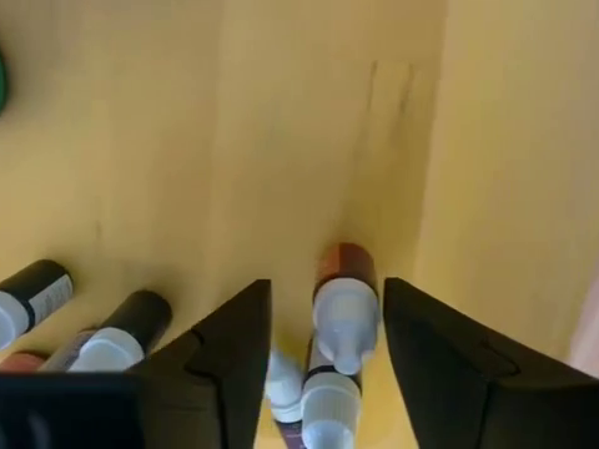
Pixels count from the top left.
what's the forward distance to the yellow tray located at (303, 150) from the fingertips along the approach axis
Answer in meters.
0.027

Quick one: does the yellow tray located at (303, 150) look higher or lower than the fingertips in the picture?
higher

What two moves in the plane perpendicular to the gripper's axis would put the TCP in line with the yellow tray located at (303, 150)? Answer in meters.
left by 0.007 / up by 0.036

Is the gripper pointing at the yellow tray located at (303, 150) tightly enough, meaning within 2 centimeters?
nope

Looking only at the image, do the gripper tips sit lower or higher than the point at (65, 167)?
lower

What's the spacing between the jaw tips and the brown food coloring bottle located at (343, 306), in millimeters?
13

